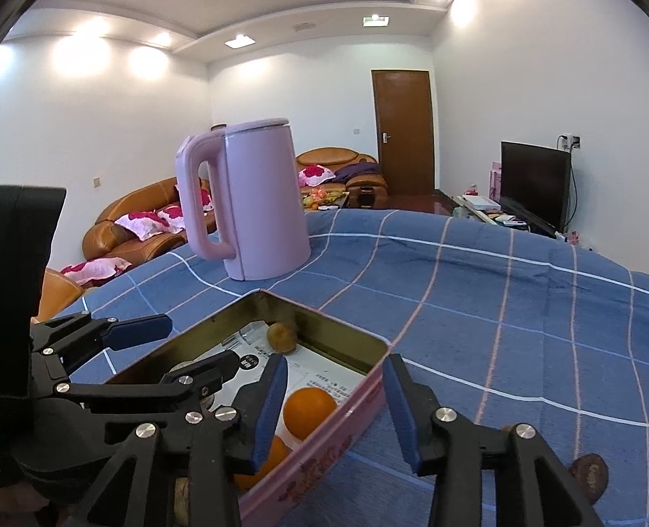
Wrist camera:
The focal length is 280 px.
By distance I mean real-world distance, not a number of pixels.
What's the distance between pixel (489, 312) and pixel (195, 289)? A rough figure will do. Roughly 0.4 m
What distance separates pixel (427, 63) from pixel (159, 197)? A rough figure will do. Roughly 4.1 m
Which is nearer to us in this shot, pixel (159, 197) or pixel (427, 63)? Pixel (159, 197)
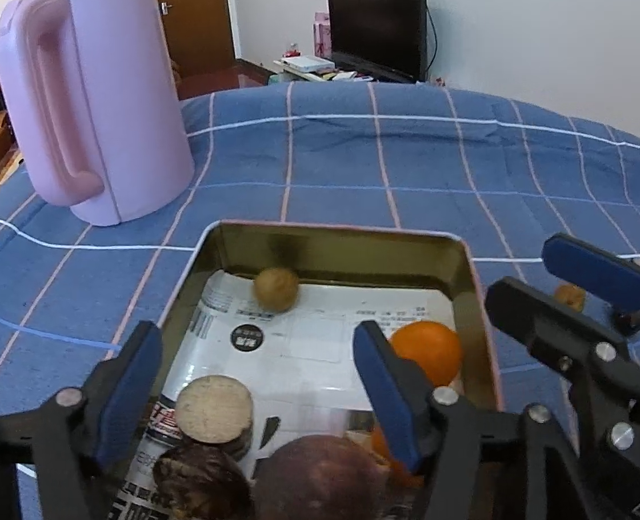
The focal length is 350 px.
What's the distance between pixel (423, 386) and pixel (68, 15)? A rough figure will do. Roughly 0.3 m
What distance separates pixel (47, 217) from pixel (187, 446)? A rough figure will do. Roughly 0.3 m
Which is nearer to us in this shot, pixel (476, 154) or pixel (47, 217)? Pixel (47, 217)
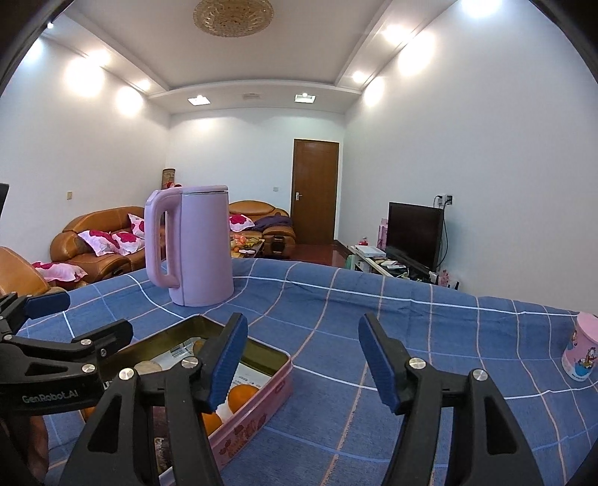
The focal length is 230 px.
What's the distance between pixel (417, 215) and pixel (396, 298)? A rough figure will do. Roughly 1.5 m
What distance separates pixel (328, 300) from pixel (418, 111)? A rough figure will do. Roughly 2.2 m
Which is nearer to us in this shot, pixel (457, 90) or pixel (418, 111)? Pixel (457, 90)
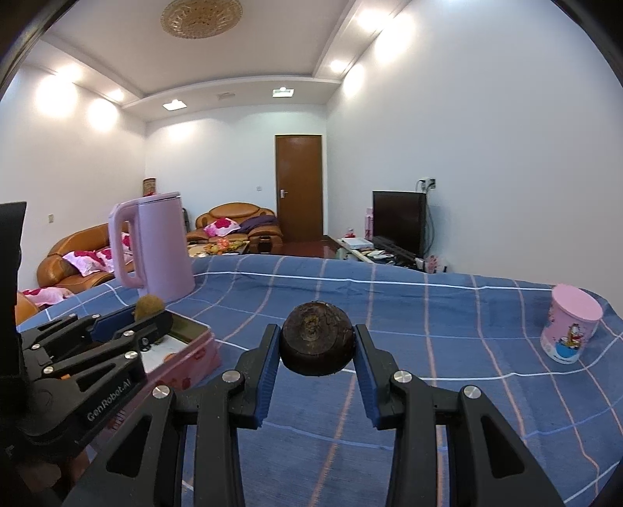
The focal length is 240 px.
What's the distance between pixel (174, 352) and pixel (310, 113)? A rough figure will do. Roughly 4.7 m
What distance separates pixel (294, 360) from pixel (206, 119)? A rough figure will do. Roughly 4.8 m
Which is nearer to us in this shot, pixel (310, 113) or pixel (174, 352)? Pixel (174, 352)
